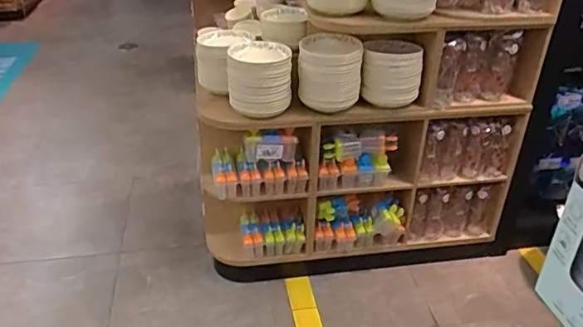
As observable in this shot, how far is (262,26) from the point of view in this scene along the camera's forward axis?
201.6 centimetres

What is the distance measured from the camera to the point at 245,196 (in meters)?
2.007

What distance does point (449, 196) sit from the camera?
2199 millimetres

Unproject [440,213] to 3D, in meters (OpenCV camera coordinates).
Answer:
(0.657, 0.222, 2.245)

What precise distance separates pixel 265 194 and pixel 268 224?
0.176m

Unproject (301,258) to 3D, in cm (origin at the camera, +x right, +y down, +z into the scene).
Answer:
(4.5, 41.3, 221.0)

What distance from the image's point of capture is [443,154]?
6.810ft

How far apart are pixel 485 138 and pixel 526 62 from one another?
0.330m

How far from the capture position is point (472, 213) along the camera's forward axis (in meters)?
2.283

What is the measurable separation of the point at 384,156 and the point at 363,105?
0.238 metres

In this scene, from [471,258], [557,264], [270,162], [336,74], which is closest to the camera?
[557,264]

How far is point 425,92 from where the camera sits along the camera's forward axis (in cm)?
188.0

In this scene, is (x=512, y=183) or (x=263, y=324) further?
(x=512, y=183)

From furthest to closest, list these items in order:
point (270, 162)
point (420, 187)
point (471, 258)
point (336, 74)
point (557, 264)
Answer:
point (471, 258) > point (420, 187) > point (270, 162) > point (336, 74) > point (557, 264)

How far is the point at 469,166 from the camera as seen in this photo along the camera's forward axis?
6.990 ft

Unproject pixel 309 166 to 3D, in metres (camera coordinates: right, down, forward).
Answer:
(0.070, 0.011, 1.988)

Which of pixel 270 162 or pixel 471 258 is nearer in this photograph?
pixel 270 162

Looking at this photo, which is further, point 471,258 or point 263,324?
point 471,258

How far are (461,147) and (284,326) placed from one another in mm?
1013

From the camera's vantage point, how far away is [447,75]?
6.184 ft

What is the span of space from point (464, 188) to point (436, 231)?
23.8 centimetres

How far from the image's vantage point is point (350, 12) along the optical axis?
5.873 feet

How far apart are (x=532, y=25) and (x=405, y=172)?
70.4cm
